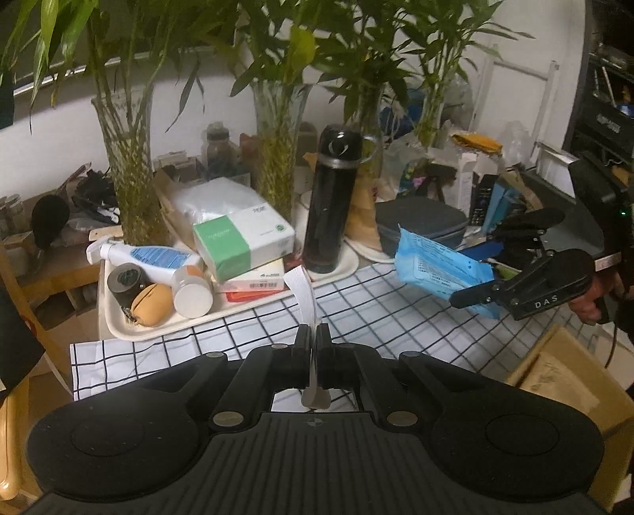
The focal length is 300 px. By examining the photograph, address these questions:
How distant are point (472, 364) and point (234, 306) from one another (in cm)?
36.0

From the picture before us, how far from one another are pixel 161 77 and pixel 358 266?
827 mm

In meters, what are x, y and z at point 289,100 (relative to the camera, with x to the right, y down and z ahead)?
(-0.042, -0.266, 0.425)

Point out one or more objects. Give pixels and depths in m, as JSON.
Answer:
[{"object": "spray bottle", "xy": [150, 255], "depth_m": 0.418}, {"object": "tan pouch", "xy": [150, 305], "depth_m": 0.349}, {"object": "black flask", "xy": [331, 197], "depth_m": 0.428}, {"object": "cream tray", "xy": [146, 332], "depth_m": 0.345}, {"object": "checkered cloth", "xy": [237, 337], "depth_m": 0.379}, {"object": "grey case", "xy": [419, 226], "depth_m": 0.524}]

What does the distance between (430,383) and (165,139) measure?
3.291 ft

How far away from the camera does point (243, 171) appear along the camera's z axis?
790 mm

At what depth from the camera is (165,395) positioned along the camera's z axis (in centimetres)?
6.4

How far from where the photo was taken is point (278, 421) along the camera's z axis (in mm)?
60

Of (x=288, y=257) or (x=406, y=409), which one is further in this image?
(x=288, y=257)

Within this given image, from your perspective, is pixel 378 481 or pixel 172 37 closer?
pixel 378 481

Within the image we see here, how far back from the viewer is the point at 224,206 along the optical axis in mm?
469

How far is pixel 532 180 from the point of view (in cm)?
63.0

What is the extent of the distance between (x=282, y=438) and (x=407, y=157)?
74.1 cm

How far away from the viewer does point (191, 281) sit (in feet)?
1.18

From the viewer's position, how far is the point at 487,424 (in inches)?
2.02

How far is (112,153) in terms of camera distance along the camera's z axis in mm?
350

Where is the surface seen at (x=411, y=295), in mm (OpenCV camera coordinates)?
(167, 54, 486)

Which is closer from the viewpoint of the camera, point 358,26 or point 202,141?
point 358,26
